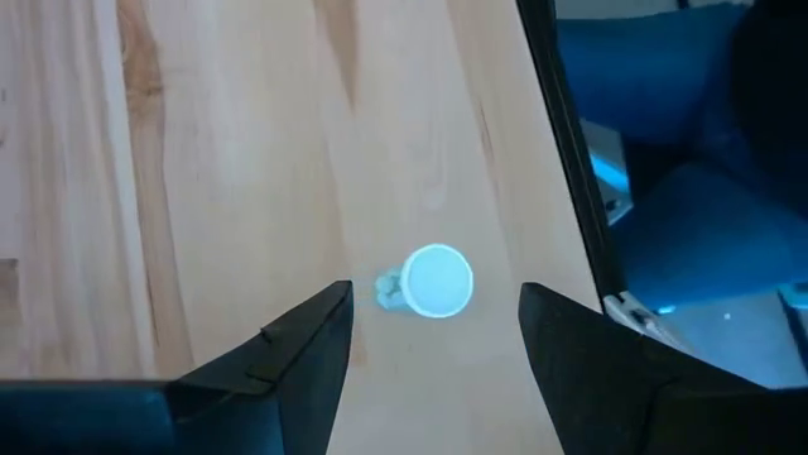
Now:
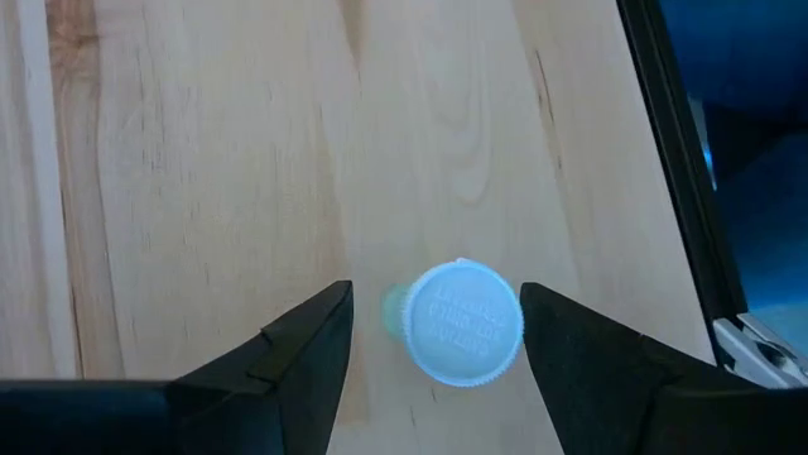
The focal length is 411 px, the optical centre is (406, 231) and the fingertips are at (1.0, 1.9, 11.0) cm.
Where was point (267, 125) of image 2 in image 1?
[287, 153]
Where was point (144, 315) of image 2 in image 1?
[202, 293]
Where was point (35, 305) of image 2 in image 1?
[121, 289]
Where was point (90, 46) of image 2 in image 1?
[156, 95]
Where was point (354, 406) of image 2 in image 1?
[356, 356]
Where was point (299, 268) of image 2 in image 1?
[314, 257]
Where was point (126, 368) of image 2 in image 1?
[191, 334]
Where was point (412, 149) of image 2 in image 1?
[392, 173]
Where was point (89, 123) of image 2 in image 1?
[156, 152]
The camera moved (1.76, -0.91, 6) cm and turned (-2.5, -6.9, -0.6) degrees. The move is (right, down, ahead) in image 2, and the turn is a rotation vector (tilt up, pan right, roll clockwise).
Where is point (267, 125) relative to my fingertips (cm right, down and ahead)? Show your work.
Same point in image 1: (287, 153)
Lens distortion: small
Corrected for the turn = (287, 153) rotated by (2.5, 6.9, 0.6) degrees = (339, 136)
Parallax in x = 339 − 267 = 72 px
Pixels from centre = 339 − 406 = -67 px
Depth = (focal length × move right − pixels from centre × move ahead) ÷ parallax = (411 × 1.76 − (-67) × 6) ÷ 72 = (723.36 − (-402)) ÷ 72 = 1125.36 ÷ 72 = 15.6 cm
Right of the camera = (x − centre x) × depth ÷ focal length = (267 − 406) × 15.6 ÷ 411 = -5.3 cm
Down from the camera = (y − centre y) × depth ÷ focal length = (125 − 231) × 15.6 ÷ 411 = -4.0 cm
Offset = (right, down, depth) − fingertips = (-5.3, -4.0, 15.6) − (1.0, 1.9, 11.0) = (-6.3, -5.9, 4.6) cm
Between the fingers? no
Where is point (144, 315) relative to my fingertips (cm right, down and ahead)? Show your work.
Same point in image 1: (202, 293)
Lens distortion: small
Corrected for the turn = (202, 293) rotated by (2.5, 6.9, 0.6) degrees = (261, 270)
Parallax in x = 261 − 144 = 117 px
Pixels from centre = 261 − 406 = -145 px
Depth = (focal length × move right − pixels from centre × move ahead) ÷ parallax = (411 × 1.76 − (-145) × 6) ÷ 117 = (723.36 − (-870)) ÷ 117 = 1593.36 ÷ 117 = 13.6 cm
Right of the camera = (x − centre x) × depth ÷ focal length = (144 − 406) × 13.6 ÷ 411 = -8.7 cm
Down from the camera = (y − centre y) × depth ÷ focal length = (315 − 231) × 13.6 ÷ 411 = 2.8 cm
Offset = (right, down, depth) − fingertips = (-8.7, 2.8, 13.6) − (1.0, 1.9, 11.0) = (-9.7, 0.9, 2.6) cm
Between the fingers? no
